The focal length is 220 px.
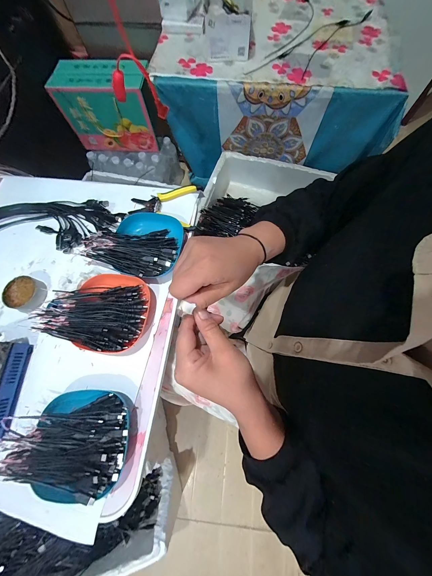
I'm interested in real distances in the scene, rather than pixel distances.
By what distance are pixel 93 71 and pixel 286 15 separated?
65.9cm

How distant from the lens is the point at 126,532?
62.2 cm

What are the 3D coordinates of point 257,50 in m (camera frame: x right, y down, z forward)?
(0.121, -0.699, 0.594)

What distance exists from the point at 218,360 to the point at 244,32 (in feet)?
2.64

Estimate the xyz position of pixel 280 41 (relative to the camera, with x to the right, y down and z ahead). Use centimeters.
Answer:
(19.2, -74.2, 60.6)

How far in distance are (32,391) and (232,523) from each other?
771mm

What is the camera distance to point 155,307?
1.389 ft

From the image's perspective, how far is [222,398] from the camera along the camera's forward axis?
8.76 inches

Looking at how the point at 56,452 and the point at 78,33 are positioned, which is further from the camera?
the point at 78,33

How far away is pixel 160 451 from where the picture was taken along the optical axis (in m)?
0.74

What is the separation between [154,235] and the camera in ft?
1.48

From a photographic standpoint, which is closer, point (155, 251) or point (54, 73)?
point (155, 251)

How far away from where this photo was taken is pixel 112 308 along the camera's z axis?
39.5cm

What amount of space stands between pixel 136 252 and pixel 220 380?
300mm

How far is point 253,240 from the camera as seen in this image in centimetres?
26.9

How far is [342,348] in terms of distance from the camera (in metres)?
0.21

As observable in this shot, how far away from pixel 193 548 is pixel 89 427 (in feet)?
2.43

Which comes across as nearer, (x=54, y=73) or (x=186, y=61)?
(x=186, y=61)

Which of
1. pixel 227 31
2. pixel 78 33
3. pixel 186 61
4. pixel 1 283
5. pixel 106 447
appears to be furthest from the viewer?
pixel 78 33

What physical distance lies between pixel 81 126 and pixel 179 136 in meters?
0.40

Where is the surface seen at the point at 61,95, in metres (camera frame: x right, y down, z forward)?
(-0.517, -0.648, 0.702)

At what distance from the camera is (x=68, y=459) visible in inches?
12.85

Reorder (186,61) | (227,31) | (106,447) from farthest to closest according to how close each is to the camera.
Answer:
(186,61) → (227,31) → (106,447)
